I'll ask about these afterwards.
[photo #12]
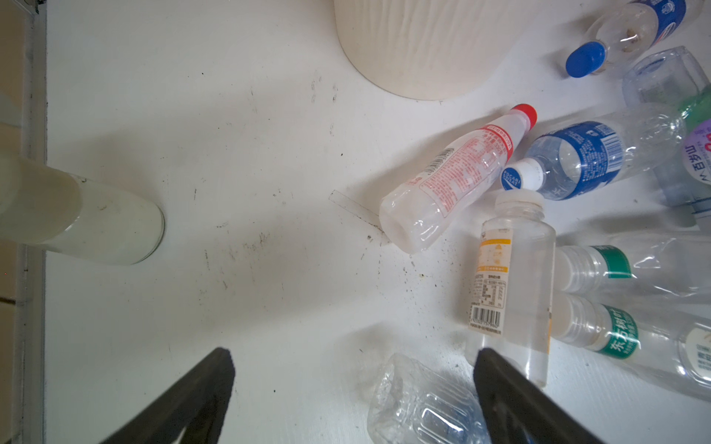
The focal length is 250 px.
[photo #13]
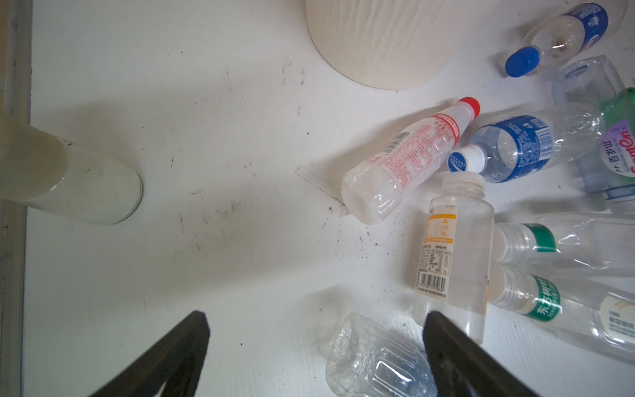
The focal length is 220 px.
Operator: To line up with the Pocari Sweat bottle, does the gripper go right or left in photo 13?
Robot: right
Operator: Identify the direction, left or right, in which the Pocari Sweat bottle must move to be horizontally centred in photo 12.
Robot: left
